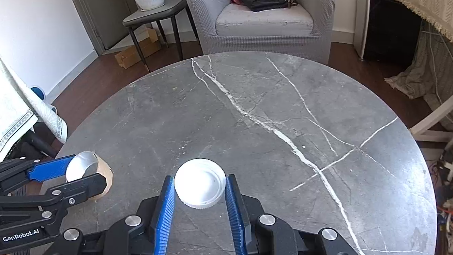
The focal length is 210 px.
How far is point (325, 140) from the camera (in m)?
0.187
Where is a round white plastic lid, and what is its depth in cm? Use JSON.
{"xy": [200, 180], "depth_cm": 12.2}
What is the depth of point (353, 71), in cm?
100.5
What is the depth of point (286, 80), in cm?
26.6
